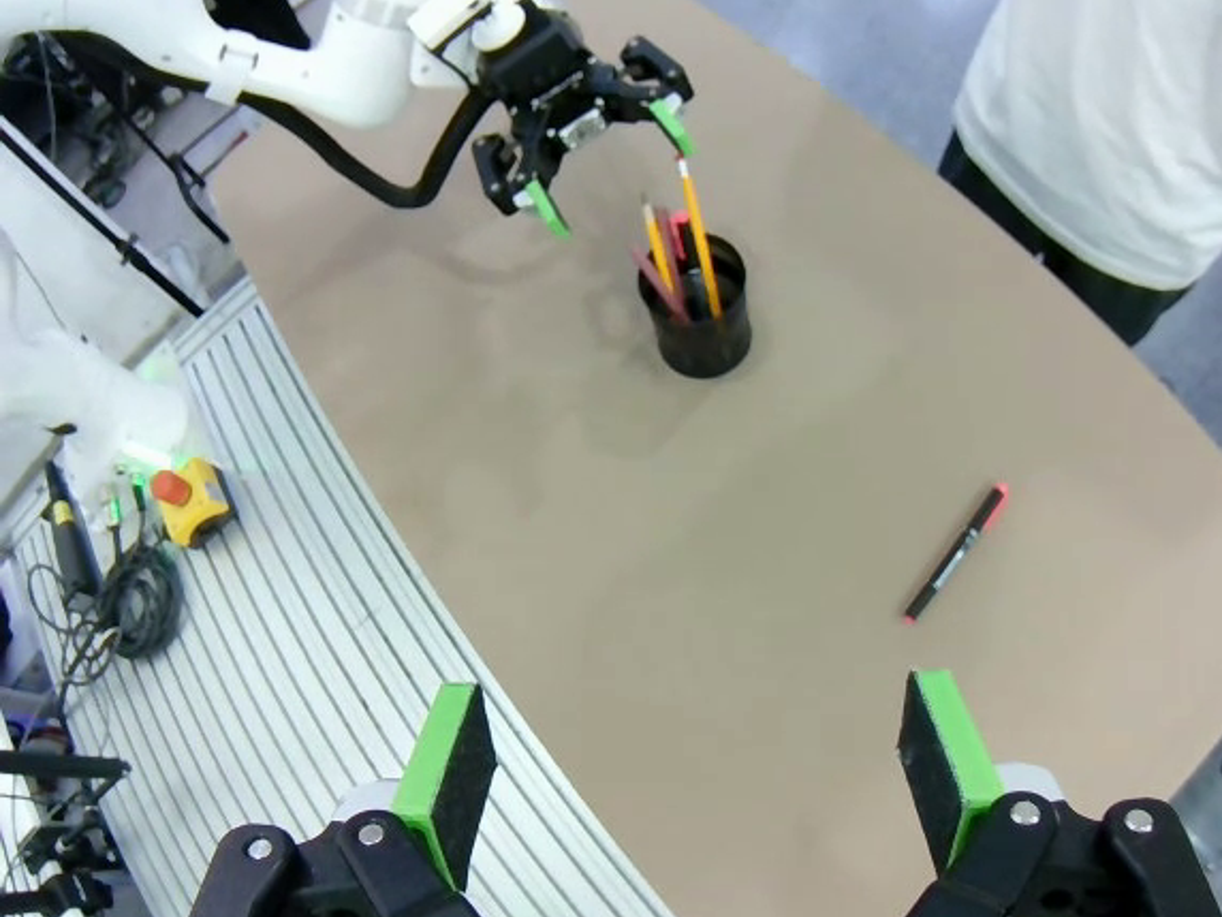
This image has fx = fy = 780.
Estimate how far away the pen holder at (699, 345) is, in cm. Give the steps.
Actual size: about 12.1 cm
Edges: (687, 233), (702, 378)
Apparent size = sqrt((702 - 687)^2 + (378 - 233)^2) = 146 px
Depth = focal length * actual size / apparent size = 780 * 12.1 / 146 = 64.6 cm
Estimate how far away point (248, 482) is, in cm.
84.0
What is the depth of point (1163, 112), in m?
0.55
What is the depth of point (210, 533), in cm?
82.6
